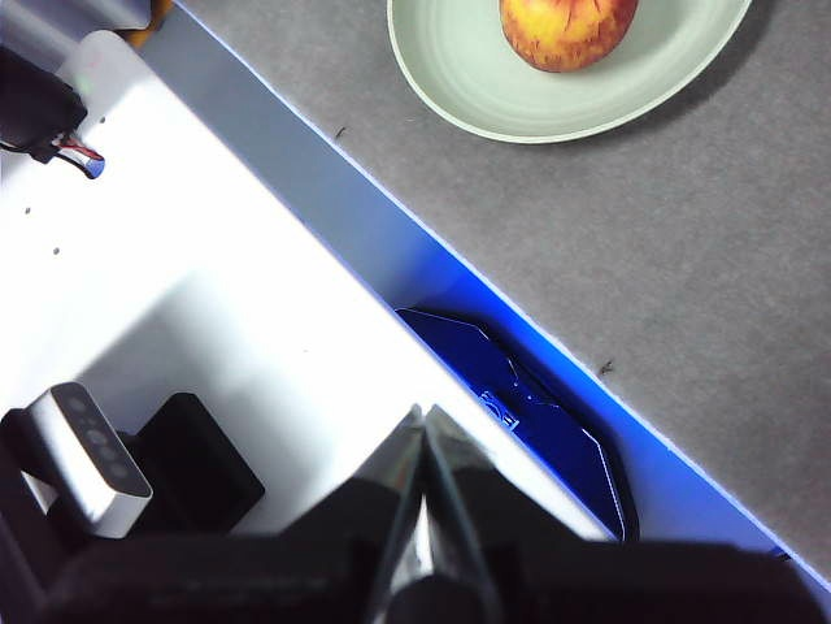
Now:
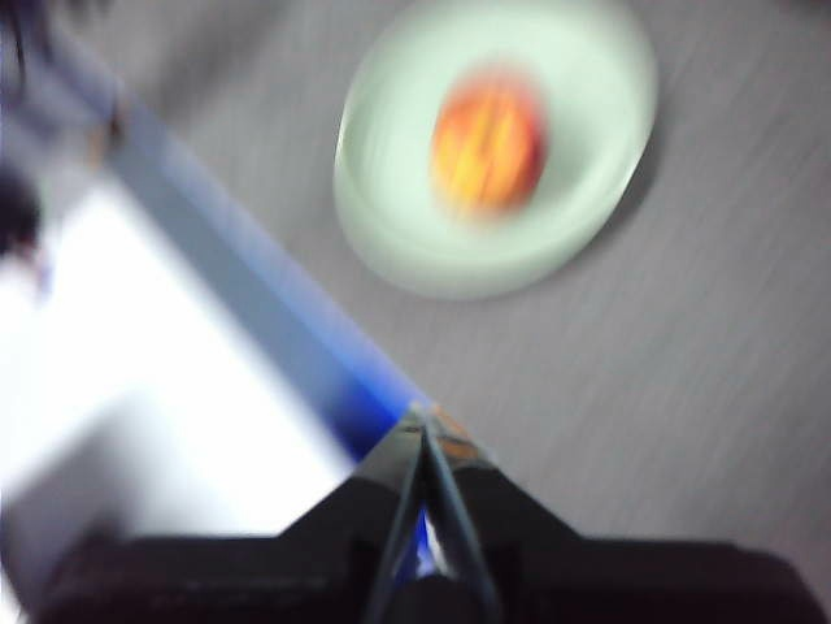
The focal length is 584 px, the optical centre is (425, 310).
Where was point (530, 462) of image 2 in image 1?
[617, 346]
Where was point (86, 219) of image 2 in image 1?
[131, 97]
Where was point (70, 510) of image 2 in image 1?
[149, 394]
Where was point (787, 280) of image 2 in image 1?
out of view
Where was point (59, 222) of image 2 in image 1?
[104, 103]
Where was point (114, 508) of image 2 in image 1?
[187, 392]
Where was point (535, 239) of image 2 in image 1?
[628, 92]
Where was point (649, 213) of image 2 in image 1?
[771, 53]
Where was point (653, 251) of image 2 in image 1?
[774, 99]
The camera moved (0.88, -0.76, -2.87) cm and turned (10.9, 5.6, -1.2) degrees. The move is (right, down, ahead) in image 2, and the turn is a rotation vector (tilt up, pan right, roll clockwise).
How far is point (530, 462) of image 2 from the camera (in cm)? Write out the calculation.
In image 1: (617, 346)
Lens distortion: small
With the camera's turn undone = (617, 346) rotated by (-10.9, -5.6, 1.2) degrees = (558, 461)
Shift in x = 558 - 530 = 28 px
Pixels from centre = 558 - 425 = 133 px
Depth = (focal length × move right - pixels from centre × move ahead) / shift = (584 × 0.88 - 133 × (-2.87)) / 28 = (513.92 - (-381.71)) / 28 = 895.63 / 28 = 32.0 cm
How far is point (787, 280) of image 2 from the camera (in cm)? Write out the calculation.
In image 1: out of view, so can't triangulate
Estimated depth ≈ 32.7 cm
